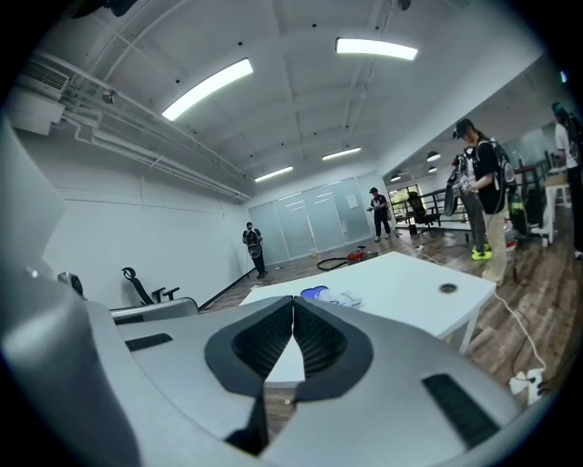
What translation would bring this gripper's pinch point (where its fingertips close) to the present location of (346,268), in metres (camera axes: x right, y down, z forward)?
(0.305, 0.153, 0.613)

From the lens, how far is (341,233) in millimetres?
4649

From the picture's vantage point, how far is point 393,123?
107.91 inches

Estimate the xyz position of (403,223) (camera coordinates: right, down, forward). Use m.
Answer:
(4.174, -0.283, 4.391)

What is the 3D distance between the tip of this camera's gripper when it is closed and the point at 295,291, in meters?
0.58

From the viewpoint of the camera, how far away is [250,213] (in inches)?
205.44

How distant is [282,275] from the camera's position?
134.29 inches

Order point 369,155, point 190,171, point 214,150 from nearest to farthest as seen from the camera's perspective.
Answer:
1. point 190,171
2. point 214,150
3. point 369,155

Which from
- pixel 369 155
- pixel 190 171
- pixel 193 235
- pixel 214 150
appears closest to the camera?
pixel 190 171

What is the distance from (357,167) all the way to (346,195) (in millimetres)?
1197

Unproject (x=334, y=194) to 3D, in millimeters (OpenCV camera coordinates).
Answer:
(1492, -1305, 4689)

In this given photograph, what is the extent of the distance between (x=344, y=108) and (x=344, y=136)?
3.091 ft

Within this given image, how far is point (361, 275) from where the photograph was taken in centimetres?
58.2

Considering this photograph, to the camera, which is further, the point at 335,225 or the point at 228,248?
the point at 335,225

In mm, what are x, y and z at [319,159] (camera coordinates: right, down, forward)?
(990, -2702, 4753)

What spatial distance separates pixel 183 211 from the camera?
8.356 ft

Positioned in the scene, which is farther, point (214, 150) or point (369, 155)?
point (369, 155)

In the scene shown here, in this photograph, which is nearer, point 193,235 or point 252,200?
point 193,235

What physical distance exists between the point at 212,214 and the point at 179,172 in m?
1.54

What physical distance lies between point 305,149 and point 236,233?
3597mm

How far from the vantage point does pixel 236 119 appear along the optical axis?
2.44 m

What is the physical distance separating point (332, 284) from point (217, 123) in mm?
3632

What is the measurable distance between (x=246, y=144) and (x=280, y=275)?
12.148 feet

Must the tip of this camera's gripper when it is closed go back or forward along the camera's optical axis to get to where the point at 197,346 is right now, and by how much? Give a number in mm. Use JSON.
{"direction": "back", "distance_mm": 54}

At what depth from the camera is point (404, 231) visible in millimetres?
3738

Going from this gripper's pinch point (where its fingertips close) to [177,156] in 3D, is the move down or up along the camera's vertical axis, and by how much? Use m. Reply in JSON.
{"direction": "up", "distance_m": 1.723}

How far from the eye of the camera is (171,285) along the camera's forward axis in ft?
5.96
